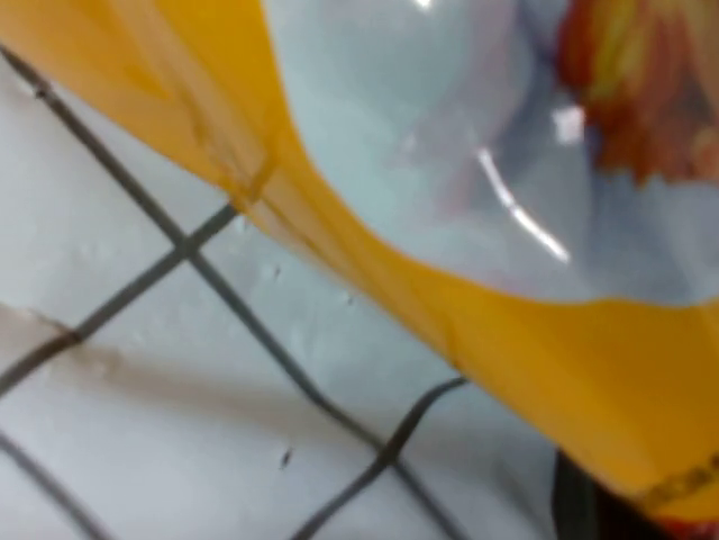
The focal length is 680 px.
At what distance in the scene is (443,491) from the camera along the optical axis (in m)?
0.122

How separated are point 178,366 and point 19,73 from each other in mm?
52

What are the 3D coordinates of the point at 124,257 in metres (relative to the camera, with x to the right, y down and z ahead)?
(-0.037, -0.004, 0.109)

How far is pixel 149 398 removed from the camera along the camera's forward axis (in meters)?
0.108

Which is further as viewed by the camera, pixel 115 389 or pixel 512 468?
pixel 512 468

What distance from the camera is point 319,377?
117 millimetres

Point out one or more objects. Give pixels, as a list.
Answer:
- bag [473, 225]

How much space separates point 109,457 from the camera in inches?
4.13

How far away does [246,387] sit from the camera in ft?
0.370

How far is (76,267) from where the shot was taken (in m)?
0.106

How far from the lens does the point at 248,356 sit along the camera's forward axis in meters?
0.114

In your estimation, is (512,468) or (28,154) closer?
(28,154)

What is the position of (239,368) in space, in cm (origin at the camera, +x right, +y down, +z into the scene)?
(-1.9, 1.4, 11.3)

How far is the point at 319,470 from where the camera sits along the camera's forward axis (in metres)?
0.115

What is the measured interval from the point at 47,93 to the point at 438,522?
9.7 centimetres
